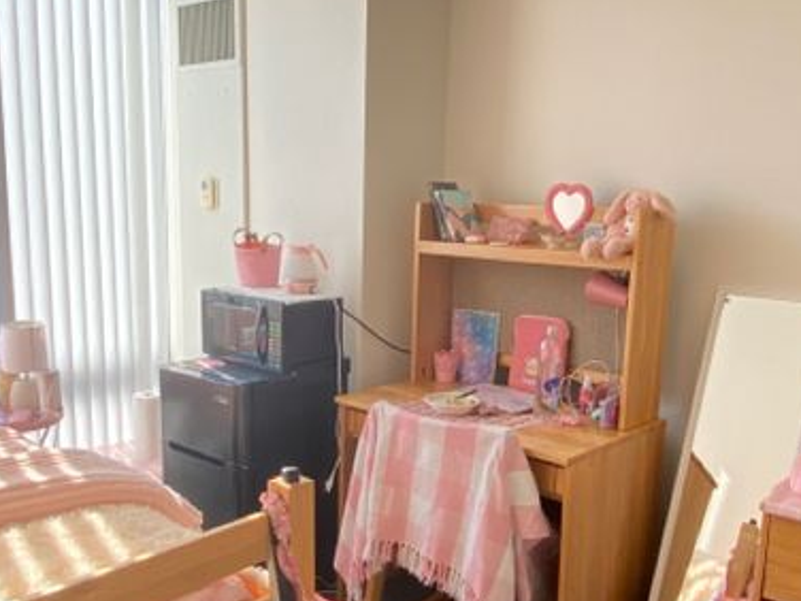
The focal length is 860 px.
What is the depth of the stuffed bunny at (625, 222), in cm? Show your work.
Edge pixels: (585, 259), (660, 194)
Real size ≈ 27.8 cm
Size in pixels = √((660 - 585)² + (259 - 194)²) = 99 px
Distance = focal length × real size / size in pixels = 860 × 27.8 / 99 = 241.5 cm
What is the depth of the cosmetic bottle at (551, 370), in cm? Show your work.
Edge pixels: (556, 320), (547, 410)
Real size ≈ 28.6 cm
Size in pixels = √((556 - 547)² + (410 - 320)²) = 90 px
Distance = focal length × real size / size in pixels = 860 × 28.6 / 90 = 273.3 cm
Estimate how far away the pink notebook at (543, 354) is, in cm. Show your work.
Edge pixels: (535, 314), (535, 395)
Real size ≈ 26.4 cm
Size in pixels = 395 - 314 = 81 px
Distance = focal length × real size / size in pixels = 860 × 26.4 / 81 = 280.3 cm
